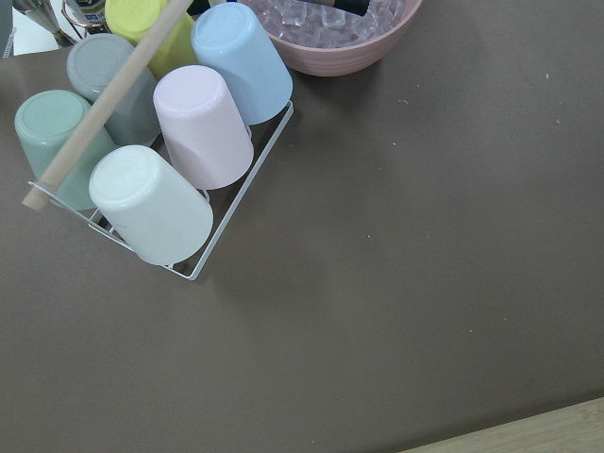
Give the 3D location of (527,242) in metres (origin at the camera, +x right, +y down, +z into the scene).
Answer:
(0.229, 0.013, 0.447)

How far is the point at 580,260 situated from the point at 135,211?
1.375 ft

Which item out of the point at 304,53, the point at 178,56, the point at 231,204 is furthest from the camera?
the point at 231,204

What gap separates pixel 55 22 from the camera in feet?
1.981

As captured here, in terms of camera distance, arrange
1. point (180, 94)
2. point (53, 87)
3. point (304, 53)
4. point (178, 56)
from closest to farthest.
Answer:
point (180, 94) < point (178, 56) < point (304, 53) < point (53, 87)

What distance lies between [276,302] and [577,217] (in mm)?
322

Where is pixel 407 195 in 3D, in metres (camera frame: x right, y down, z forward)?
(0.112, -0.036, 0.471)

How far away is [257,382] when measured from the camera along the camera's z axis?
0.424m

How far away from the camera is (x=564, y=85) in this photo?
1.634 ft

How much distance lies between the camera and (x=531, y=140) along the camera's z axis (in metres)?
0.481

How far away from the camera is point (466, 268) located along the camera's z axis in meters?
0.443

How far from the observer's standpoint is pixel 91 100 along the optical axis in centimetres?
35.7

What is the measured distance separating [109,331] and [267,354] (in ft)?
0.541

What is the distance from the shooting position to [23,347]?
44.8 cm

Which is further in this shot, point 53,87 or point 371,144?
point 53,87

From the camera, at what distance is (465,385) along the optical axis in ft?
1.347

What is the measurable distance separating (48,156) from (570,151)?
0.505 metres

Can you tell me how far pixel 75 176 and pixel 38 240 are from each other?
0.177 metres

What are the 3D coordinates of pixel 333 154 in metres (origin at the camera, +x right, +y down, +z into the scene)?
(0.035, -0.084, 0.491)

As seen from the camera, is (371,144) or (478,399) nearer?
(478,399)

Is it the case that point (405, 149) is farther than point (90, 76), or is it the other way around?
point (405, 149)

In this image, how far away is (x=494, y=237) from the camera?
0.451 meters

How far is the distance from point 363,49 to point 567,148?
248mm
